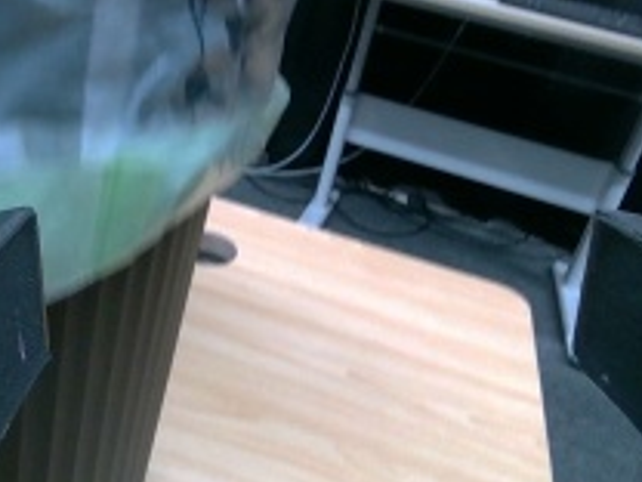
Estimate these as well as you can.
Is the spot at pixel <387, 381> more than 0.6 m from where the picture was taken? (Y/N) N.
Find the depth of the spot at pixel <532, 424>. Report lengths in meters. About 0.423 m.
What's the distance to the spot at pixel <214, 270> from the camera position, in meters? About 0.484 m.
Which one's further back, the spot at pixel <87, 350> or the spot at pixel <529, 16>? The spot at pixel <529, 16>.
